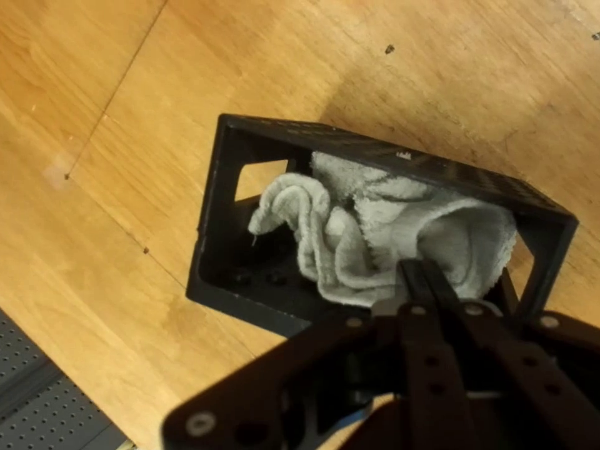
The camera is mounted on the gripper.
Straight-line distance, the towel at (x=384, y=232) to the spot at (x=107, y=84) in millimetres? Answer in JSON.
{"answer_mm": 251}
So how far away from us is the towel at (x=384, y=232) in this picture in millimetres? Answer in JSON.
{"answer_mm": 205}
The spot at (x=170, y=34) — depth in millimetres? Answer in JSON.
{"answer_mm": 323}
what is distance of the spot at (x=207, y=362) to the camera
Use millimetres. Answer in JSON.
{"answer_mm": 366}
